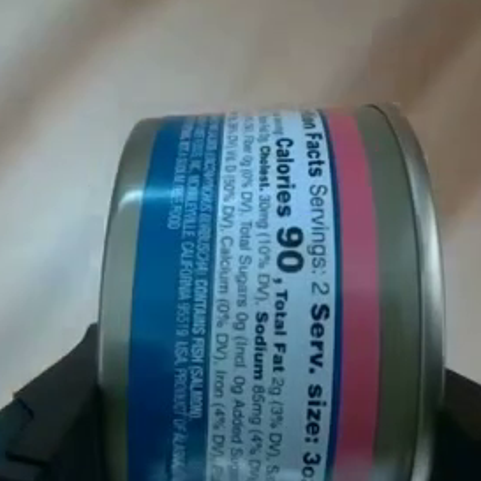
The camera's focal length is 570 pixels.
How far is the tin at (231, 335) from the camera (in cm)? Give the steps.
Actual span ≈ 4.4 cm
Edges: (99, 335), (441, 335)
Span in pixels = 441 - 99 = 342 px
Depth = focal length · actual span / span in pixels = 570 · 4.4 / 342 = 7.3 cm
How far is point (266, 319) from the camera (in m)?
0.073
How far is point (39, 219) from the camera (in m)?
0.264
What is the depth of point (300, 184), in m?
0.080
